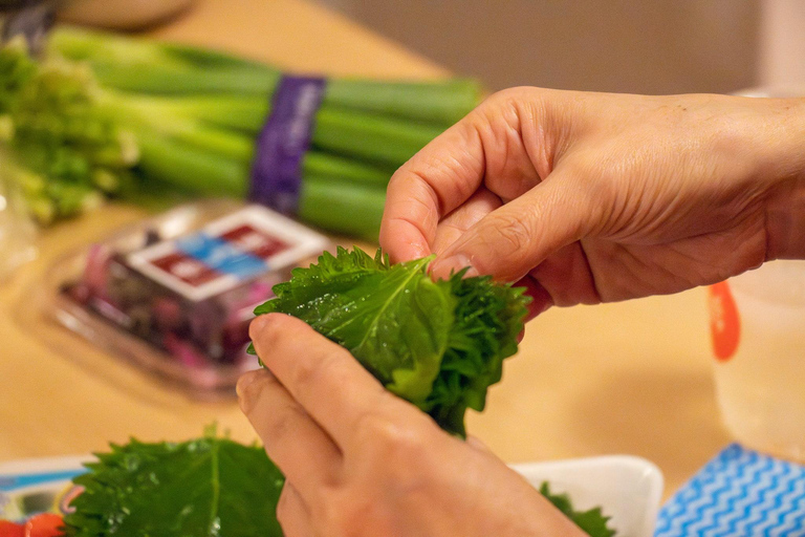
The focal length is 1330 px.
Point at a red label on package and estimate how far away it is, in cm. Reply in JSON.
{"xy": [227, 252], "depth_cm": 63.4}
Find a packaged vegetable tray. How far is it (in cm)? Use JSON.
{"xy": [180, 288], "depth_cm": 60.1}
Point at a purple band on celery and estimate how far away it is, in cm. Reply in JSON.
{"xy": [285, 143], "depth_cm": 70.1}
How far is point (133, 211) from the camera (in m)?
0.722
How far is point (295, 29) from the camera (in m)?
0.901
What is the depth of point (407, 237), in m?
0.440
